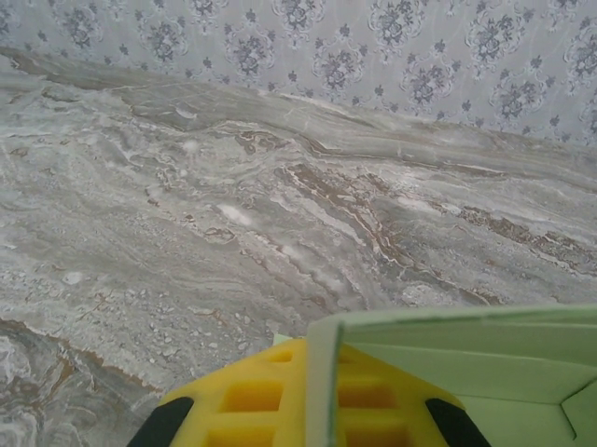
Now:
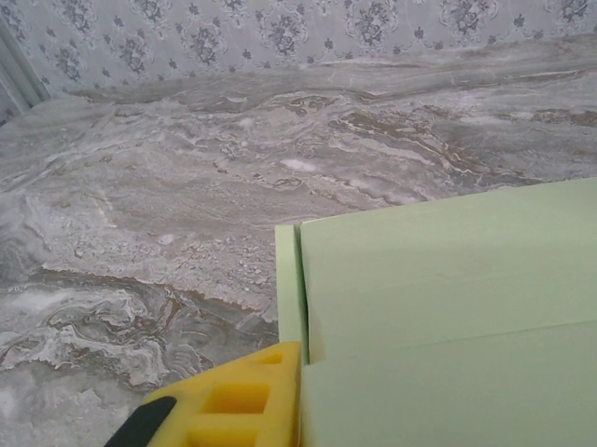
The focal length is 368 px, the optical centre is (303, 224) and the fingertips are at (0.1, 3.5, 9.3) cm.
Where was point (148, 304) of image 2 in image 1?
[34, 362]
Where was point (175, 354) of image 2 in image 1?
[54, 435]
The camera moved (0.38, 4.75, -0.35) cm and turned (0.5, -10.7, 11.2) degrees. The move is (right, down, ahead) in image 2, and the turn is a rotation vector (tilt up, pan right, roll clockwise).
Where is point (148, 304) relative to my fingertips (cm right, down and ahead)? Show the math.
Same point in image 1: (34, 362)
Lens distortion: small
With the camera's turn undone = (34, 362) rotated by (-0.5, 10.7, -11.2) degrees = (154, 390)
Shift in y = 390 - 304 = 86 px
Pixels from centre = 390 - 224 = 166 px
Depth = (focal length * move down - pixels from centre * move ahead) / shift = (368 * 4.75 - 166 * (-0.35)) / 86 = (1748 - (-58.1)) / 86 = 1806.1 / 86 = 21.0 cm
Right of the camera = (x - centre x) * depth / focal length = (148 - 303) * 21.0 / 368 = -8.8 cm
Down from the camera = (y - centre y) * depth / focal length = (304 - 224) * 21.0 / 368 = 4.6 cm
Offset = (right, down, depth) - fingertips = (-8.8, 4.6, 21.0) - (0.1, 3.5, 9.3) = (-8.9, 1.1, 11.7) cm
Between the fingers? no
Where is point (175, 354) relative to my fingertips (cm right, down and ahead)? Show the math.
Same point in image 1: (54, 435)
Lens distortion: small
With the camera's turn undone = (54, 435) rotated by (-0.5, 10.7, -11.2) degrees = (183, 455)
Shift in y = 455 - 354 = 101 px
Pixels from centre = 455 - 224 = 231 px
Depth = (focal length * move down - pixels from centre * move ahead) / shift = (368 * 4.75 - 231 * (-0.35)) / 101 = (1748 - (-80.85)) / 101 = 1828.85 / 101 = 18.1 cm
Right of the camera = (x - centre x) * depth / focal length = (175 - 303) * 18.1 / 368 = -6.3 cm
Down from the camera = (y - centre y) * depth / focal length = (354 - 224) * 18.1 / 368 = 6.4 cm
Offset = (right, down, depth) - fingertips = (-6.3, 6.4, 18.1) - (0.1, 3.5, 9.3) = (-6.4, 2.9, 8.8) cm
Between the fingers? no
